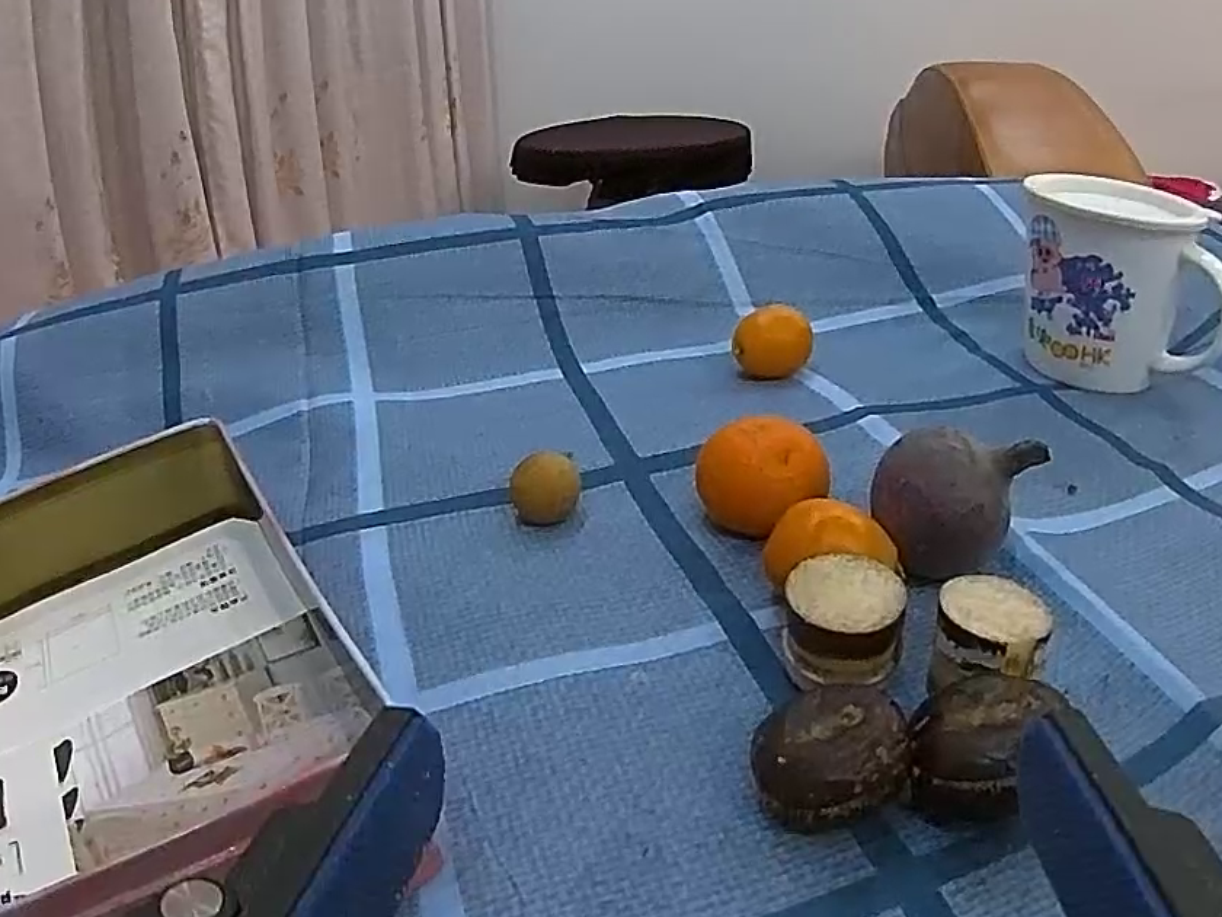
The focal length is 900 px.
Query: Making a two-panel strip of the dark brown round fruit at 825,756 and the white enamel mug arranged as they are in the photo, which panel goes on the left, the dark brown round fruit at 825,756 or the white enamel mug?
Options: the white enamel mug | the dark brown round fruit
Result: the dark brown round fruit
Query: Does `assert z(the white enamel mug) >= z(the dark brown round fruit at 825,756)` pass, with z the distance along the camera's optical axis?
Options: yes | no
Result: yes
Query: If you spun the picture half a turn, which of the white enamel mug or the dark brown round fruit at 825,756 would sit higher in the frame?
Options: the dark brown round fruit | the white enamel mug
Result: the dark brown round fruit
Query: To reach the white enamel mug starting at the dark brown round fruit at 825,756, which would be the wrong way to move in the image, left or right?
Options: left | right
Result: left
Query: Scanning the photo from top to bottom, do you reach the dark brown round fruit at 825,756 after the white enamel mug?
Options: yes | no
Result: yes
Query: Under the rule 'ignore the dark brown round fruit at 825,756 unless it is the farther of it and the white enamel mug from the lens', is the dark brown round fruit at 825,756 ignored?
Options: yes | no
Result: yes
